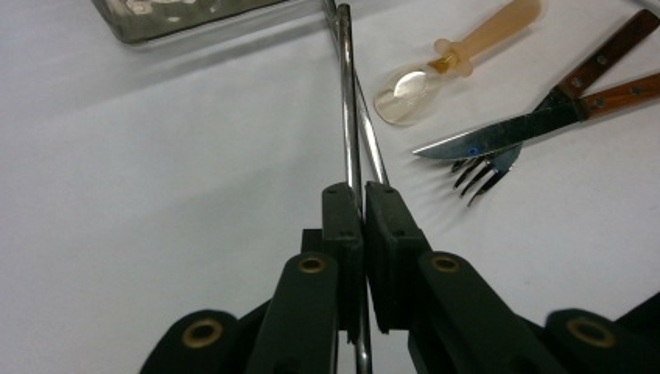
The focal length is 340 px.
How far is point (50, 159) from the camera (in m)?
0.16
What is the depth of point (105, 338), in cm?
14.0
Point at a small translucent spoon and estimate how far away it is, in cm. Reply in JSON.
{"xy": [408, 91], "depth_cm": 19.4}
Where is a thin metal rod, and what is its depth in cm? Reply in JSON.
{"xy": [368, 133], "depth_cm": 18.4}
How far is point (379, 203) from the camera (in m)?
0.09
